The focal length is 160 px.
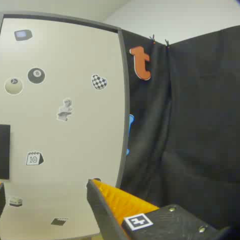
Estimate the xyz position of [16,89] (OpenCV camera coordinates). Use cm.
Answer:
(-22.1, -8.0, 30.2)

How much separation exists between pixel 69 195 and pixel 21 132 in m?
0.236

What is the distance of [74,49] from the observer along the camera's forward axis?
0.382m

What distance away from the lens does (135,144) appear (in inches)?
44.09

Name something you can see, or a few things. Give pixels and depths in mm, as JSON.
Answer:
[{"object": "shut cream-white cabinet door", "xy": [67, 142], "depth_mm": 377}]

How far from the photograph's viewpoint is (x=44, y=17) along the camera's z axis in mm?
342

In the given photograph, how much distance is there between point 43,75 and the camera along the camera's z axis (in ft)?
1.105

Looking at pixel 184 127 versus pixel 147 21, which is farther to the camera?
pixel 147 21

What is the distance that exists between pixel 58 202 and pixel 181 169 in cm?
101.6

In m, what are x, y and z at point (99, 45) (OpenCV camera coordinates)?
(-0.039, -0.238, 0.425)

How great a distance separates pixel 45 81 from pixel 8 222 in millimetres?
457

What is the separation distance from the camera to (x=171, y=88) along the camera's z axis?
1334 millimetres

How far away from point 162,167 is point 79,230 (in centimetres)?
96.5

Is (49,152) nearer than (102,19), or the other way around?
(49,152)

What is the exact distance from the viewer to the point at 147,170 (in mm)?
1216

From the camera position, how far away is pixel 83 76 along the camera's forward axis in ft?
1.296

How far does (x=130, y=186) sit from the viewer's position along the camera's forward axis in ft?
3.759

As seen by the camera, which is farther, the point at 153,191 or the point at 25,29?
the point at 153,191
